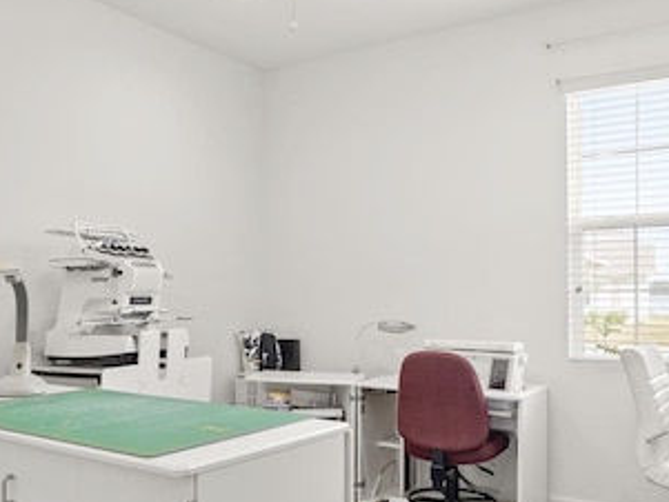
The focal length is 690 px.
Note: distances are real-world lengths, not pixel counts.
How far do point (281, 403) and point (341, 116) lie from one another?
202 cm

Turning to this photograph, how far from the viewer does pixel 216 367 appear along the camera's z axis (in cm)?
462

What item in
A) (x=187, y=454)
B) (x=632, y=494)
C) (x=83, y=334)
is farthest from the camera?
(x=632, y=494)

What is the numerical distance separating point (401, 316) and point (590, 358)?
3.76 feet

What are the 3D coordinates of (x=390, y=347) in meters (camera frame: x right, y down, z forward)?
(0.36, 0.66, 4.66)

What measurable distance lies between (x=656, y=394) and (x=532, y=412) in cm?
73

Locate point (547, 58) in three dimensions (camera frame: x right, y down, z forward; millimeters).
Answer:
(1188, -1072, 4324)

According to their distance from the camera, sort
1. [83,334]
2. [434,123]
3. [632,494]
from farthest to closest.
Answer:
[434,123], [632,494], [83,334]

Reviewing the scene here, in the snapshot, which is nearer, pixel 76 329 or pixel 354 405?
pixel 76 329

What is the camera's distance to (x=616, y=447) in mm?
3941

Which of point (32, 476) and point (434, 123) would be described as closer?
point (32, 476)

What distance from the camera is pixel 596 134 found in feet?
13.9

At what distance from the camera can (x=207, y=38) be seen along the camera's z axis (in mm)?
4618

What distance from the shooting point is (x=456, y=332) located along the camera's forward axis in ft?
14.5

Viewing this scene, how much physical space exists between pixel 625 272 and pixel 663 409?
100 cm

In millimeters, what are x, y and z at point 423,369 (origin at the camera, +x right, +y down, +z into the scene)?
(443, 619, 3592)

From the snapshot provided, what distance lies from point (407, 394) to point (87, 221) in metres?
1.99

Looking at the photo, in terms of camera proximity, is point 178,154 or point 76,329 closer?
point 76,329

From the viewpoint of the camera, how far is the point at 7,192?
336cm

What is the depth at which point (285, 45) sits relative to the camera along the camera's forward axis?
481 centimetres

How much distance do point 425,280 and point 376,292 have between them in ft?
1.15

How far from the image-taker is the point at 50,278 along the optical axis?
3.50 metres

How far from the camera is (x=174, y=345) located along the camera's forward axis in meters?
3.47
